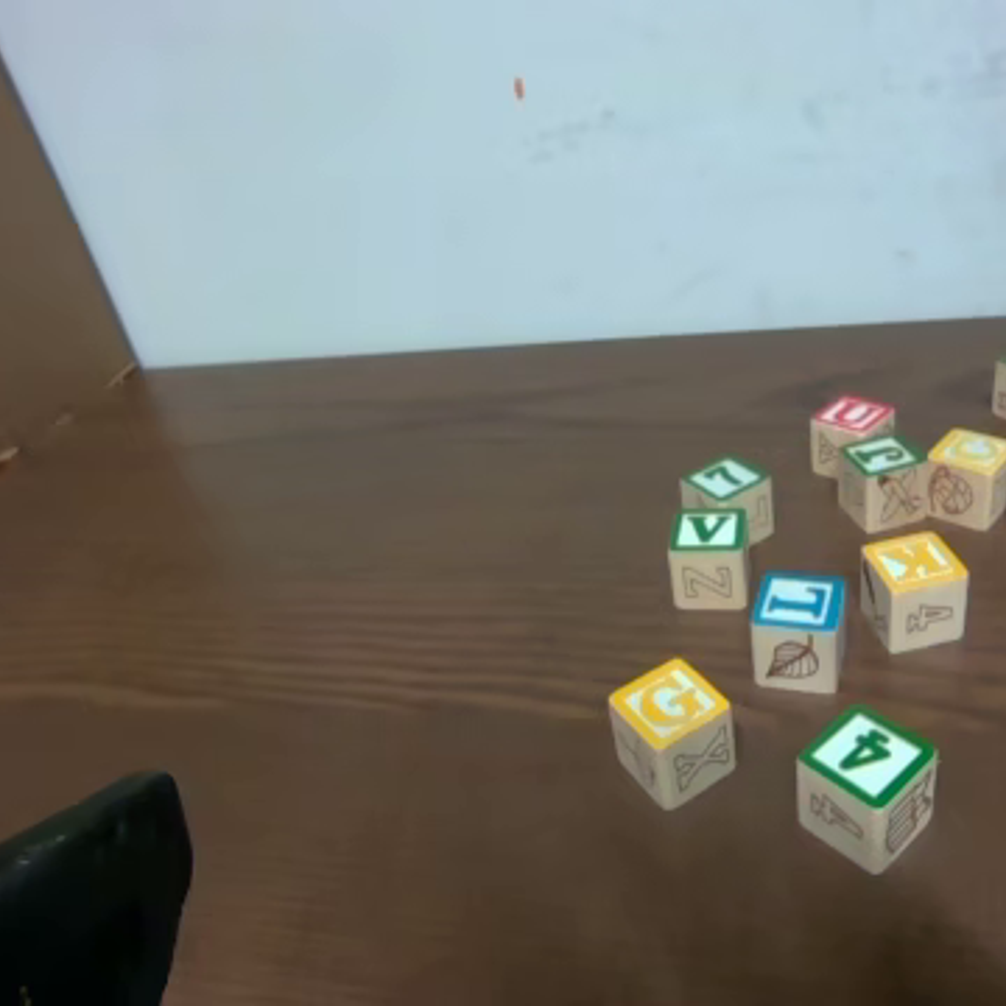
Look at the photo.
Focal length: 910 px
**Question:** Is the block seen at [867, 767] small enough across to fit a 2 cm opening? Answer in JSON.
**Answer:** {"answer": false}

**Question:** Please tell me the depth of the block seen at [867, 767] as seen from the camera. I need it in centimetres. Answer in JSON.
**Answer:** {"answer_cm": 26}

